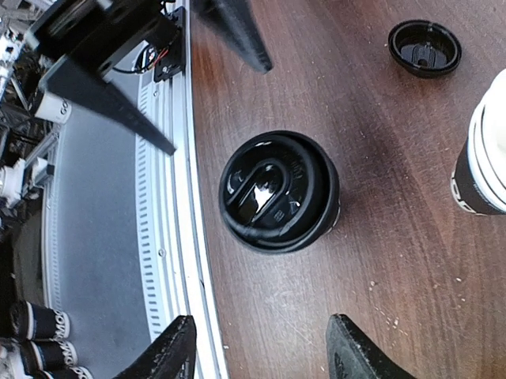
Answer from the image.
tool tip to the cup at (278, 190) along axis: 9.1 cm
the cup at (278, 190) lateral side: right
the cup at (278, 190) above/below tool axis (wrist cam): up 1.8 cm
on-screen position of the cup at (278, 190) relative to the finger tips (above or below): above
